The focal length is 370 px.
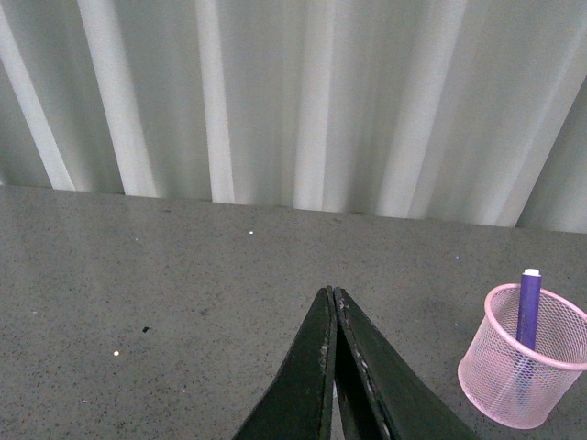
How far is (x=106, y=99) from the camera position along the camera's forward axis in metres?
0.54

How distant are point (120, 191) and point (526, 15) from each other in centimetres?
69.2

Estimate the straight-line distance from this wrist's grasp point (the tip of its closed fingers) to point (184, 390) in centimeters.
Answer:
29.2

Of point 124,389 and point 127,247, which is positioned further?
point 127,247

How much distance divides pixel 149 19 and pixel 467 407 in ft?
1.98

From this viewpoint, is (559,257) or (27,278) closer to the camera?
(27,278)

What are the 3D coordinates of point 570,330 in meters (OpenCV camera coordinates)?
(0.241, 0.091, 0.314)

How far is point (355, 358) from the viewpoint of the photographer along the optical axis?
0.234 feet

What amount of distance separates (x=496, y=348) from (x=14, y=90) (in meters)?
0.71

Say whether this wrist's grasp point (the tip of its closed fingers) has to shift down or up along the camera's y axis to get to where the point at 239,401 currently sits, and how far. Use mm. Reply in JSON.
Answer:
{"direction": "down", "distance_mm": 139}

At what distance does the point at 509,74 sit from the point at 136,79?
532 millimetres

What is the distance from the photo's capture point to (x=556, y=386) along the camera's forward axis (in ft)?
0.94

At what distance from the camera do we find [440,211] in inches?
25.61

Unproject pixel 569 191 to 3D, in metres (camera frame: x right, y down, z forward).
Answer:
(0.460, -0.057, 0.605)

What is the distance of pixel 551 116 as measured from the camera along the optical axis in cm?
51.4

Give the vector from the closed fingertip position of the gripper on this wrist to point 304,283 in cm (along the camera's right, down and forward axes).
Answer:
(0.5, 5.4, 37.1)

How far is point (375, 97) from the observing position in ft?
1.80

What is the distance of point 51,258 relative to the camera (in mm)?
490

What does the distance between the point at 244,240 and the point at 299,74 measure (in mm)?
257

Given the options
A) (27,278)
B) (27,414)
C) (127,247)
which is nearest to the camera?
(27,414)

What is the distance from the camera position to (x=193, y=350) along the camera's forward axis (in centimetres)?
37.6

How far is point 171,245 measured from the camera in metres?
0.53

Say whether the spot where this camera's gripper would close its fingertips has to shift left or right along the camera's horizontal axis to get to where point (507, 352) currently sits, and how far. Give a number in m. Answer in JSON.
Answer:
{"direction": "right", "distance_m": 0.163}

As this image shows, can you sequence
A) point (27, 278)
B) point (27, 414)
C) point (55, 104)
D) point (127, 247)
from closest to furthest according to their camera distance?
point (27, 414)
point (27, 278)
point (127, 247)
point (55, 104)

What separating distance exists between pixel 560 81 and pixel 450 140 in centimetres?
15.2

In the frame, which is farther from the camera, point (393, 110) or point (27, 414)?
point (393, 110)

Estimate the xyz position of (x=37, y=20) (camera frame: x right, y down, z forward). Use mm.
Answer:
(-353, -282, 501)
